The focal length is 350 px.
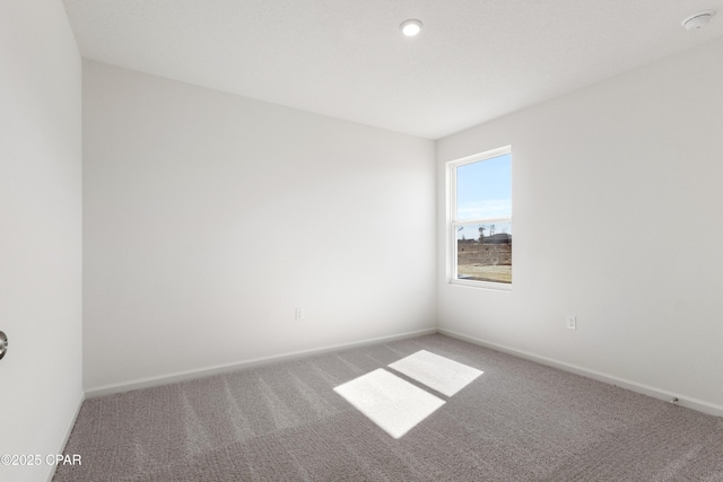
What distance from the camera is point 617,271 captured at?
286cm

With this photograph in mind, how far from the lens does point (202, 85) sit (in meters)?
3.02

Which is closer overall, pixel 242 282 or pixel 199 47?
pixel 199 47

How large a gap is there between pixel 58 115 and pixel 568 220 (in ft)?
12.5

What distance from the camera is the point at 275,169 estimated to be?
11.1 ft

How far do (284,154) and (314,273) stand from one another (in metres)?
1.24

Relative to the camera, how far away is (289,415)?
2.35 m

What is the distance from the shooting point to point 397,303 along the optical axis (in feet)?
13.9

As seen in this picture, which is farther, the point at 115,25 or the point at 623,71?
the point at 623,71

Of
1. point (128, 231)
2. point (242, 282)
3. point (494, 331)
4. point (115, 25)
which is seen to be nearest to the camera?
point (115, 25)

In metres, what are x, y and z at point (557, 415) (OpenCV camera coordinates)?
(1.31, 1.17, 2.34)

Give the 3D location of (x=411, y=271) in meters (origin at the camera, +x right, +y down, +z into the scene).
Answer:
(0.63, 0.38, 4.37)

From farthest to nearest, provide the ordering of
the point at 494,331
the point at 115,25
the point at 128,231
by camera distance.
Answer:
the point at 494,331 → the point at 128,231 → the point at 115,25

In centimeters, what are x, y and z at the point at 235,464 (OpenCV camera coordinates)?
(-66, 118, 184)

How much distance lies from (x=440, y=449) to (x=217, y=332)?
6.83ft

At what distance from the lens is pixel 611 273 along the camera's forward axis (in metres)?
2.89

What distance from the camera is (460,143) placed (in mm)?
4246

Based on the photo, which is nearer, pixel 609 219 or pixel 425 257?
pixel 609 219

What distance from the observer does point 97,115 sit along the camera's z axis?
2623 millimetres

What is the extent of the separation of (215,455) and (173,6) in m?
2.57

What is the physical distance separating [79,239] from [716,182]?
4.40 m

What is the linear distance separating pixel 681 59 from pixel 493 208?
1.94 metres

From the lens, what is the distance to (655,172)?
2625mm
